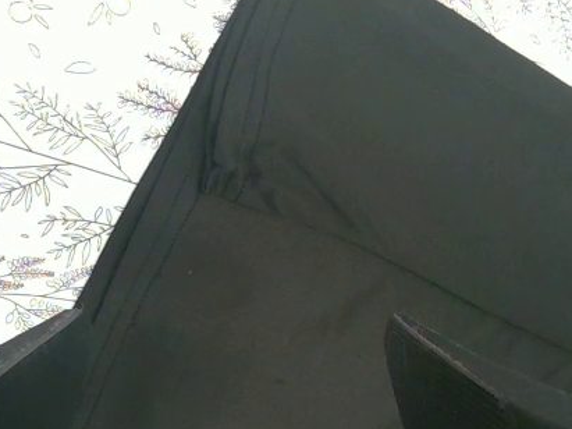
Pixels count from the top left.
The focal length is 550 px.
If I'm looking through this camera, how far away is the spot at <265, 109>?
Maybe 22.6 centimetres.
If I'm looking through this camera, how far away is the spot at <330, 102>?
Maybe 23.5 centimetres.
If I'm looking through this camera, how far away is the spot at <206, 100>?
Maybe 22.4 centimetres.
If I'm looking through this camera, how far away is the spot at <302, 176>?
Maybe 23.4 centimetres.
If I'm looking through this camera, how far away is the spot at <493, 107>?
Maybe 25.3 centimetres.
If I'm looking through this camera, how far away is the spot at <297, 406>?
Maybe 24.3 centimetres.
